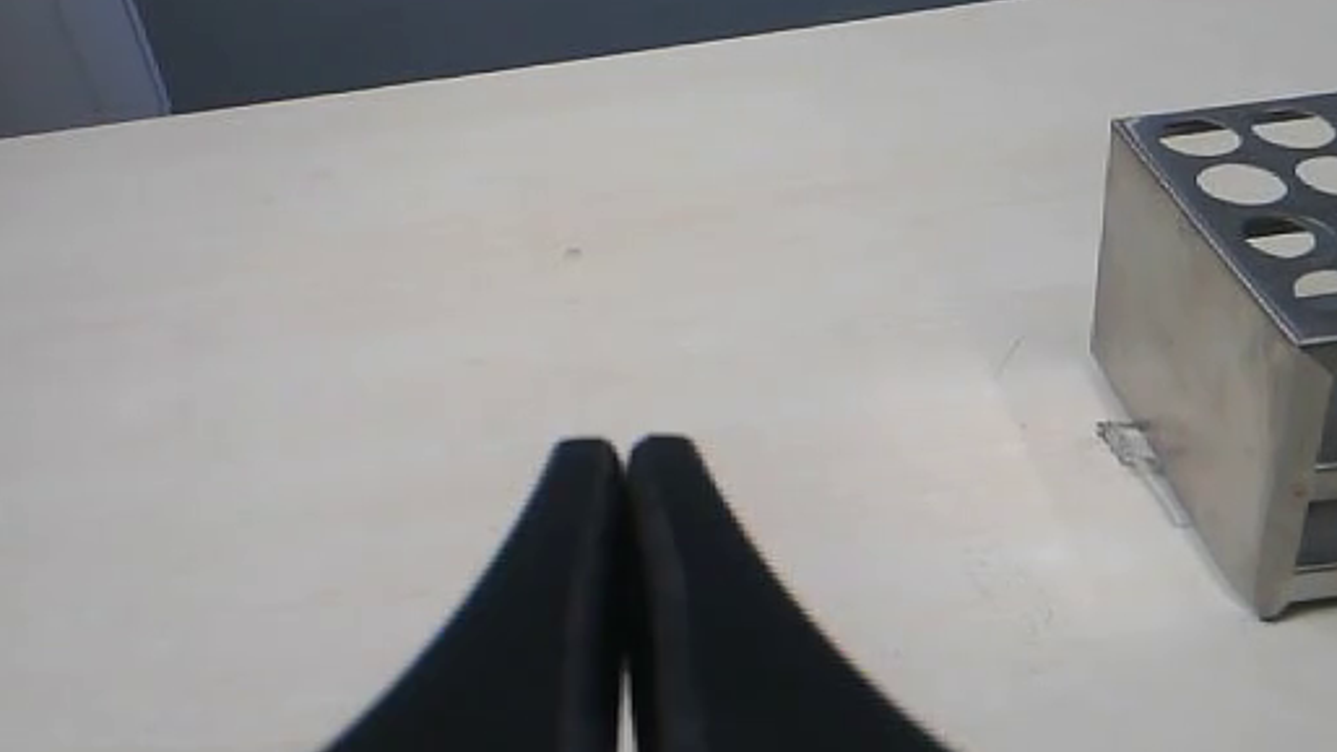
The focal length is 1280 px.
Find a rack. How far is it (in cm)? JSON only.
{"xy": [1288, 334], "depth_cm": 30.3}
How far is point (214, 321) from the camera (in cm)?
53.1
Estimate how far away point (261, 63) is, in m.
1.06
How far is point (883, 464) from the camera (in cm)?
40.5
